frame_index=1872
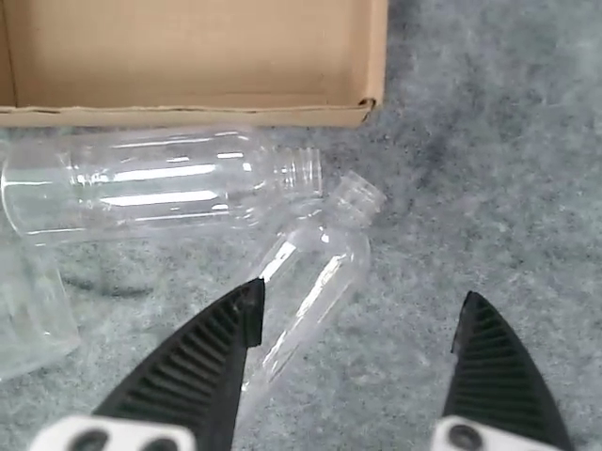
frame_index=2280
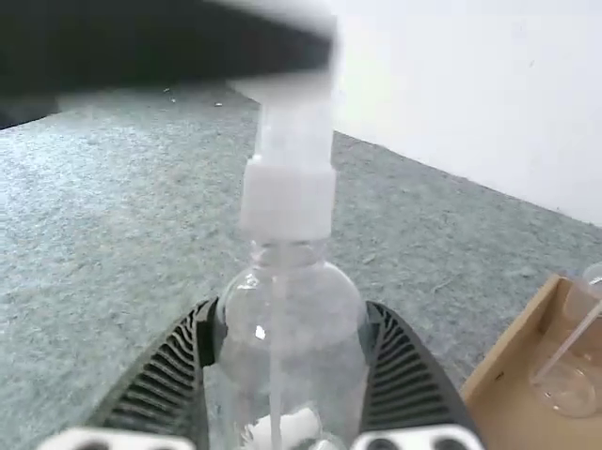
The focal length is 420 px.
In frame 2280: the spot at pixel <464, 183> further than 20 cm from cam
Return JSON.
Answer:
{"answer": true}
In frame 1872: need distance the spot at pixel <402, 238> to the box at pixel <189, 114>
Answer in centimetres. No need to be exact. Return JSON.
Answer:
{"answer_cm": 10}
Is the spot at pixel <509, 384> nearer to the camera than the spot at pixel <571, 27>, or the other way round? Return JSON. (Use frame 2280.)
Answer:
{"answer": "spot at pixel <509, 384>"}
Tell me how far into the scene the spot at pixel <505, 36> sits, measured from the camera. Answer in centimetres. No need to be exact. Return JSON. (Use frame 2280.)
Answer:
{"answer_cm": 38}
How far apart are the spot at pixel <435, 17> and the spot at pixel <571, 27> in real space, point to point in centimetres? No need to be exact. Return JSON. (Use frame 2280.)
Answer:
{"answer_cm": 12}
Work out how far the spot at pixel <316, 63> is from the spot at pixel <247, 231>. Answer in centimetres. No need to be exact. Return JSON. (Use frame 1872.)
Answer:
{"answer_cm": 8}
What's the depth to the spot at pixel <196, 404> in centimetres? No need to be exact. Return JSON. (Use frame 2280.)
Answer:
{"answer_cm": 9}
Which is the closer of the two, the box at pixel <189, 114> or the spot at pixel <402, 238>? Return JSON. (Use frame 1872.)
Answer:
{"answer": "box at pixel <189, 114>"}
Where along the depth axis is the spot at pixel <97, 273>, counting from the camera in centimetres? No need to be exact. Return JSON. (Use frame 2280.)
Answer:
{"answer_cm": 31}
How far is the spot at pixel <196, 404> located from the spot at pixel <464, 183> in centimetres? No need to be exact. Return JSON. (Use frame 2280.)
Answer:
{"answer_cm": 40}
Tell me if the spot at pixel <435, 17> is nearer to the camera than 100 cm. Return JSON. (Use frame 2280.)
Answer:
{"answer": true}
